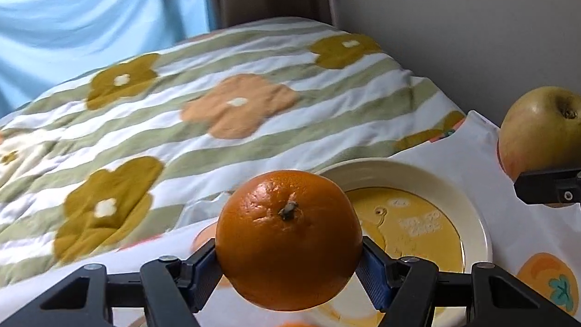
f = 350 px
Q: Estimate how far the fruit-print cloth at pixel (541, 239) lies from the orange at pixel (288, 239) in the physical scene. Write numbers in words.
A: Thirty-three centimetres.
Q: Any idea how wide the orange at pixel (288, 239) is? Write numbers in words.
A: Five centimetres.
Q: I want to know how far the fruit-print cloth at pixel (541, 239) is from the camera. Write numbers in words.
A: Twenty-nine centimetres.
